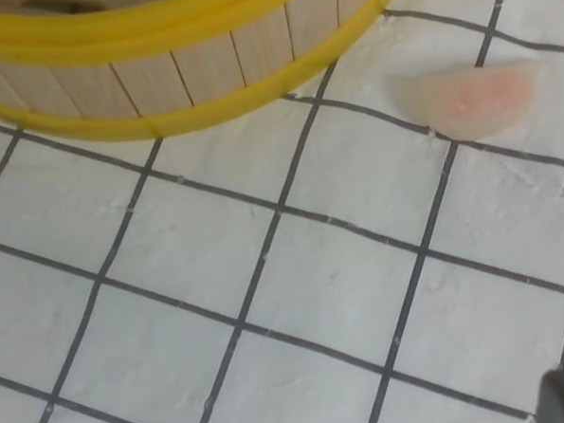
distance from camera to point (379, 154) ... 28.6 centimeters
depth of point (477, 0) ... 30.2 centimeters
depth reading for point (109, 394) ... 26.7 centimeters
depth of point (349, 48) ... 30.0 centimeters
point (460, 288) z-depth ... 26.8 centimeters
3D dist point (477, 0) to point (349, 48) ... 4.8 centimeters
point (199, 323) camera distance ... 27.2 centimeters
